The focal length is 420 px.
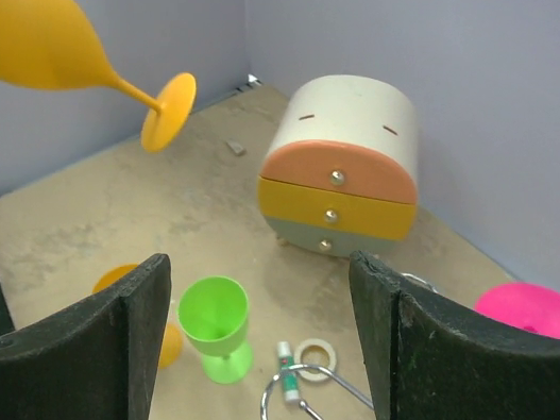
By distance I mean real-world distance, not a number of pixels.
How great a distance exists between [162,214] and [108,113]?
29.0 cm

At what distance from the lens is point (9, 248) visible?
732mm

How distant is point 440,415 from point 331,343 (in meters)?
0.574

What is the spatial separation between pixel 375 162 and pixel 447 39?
0.787 feet

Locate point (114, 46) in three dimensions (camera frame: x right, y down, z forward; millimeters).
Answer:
(-332, -327, 817)

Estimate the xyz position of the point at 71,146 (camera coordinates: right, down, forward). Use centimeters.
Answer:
(-45.2, -13.8, 88.4)

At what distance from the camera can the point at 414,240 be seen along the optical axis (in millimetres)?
746

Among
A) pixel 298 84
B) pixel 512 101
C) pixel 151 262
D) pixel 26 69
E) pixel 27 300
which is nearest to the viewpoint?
pixel 151 262

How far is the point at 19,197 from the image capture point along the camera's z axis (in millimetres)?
810

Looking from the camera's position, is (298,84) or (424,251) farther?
(298,84)

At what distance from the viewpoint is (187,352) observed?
0.614m

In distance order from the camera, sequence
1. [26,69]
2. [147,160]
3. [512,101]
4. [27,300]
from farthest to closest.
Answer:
[147,160] → [27,300] → [512,101] → [26,69]

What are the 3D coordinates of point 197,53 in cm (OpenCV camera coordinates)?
(-19.2, -36.0, 95.5)

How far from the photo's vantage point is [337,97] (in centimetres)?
60.1

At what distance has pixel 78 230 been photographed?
2.491 ft

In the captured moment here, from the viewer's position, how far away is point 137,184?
0.832 metres

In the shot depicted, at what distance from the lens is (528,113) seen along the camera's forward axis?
22.57 inches

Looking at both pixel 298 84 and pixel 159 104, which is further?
pixel 298 84

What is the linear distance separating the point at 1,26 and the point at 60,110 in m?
0.648

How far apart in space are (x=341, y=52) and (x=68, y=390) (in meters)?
0.818

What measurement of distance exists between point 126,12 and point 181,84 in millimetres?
571

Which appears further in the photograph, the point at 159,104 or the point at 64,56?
the point at 159,104

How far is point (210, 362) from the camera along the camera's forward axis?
1.914ft
